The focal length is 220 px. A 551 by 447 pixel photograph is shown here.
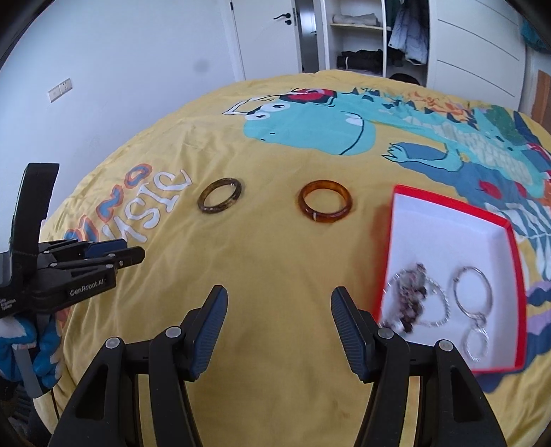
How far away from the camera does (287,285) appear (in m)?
0.223

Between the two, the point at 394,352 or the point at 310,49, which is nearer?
the point at 394,352

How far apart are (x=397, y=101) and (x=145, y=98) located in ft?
5.318

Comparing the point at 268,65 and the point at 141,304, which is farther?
the point at 268,65

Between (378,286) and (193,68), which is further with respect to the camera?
(193,68)

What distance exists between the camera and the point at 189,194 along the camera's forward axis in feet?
1.158

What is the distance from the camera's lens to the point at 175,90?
1.438 m

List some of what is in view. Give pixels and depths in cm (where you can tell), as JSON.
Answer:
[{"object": "white door", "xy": [267, 33]}, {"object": "bed", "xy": [274, 276], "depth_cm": 23.3}, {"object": "open wardrobe", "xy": [359, 33]}]

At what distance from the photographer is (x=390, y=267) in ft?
0.703

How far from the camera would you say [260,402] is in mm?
143

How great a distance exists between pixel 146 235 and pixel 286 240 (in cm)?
21.7

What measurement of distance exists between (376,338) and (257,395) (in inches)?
5.72

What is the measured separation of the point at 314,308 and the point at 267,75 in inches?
83.52

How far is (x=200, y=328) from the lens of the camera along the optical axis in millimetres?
76

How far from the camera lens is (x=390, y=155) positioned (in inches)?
13.71

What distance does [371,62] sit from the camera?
1.073 m

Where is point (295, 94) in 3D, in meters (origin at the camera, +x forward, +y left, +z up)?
(0.660, -0.069, 0.450)

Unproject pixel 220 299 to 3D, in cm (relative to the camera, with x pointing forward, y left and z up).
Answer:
(9.9, 2.7, -3.7)
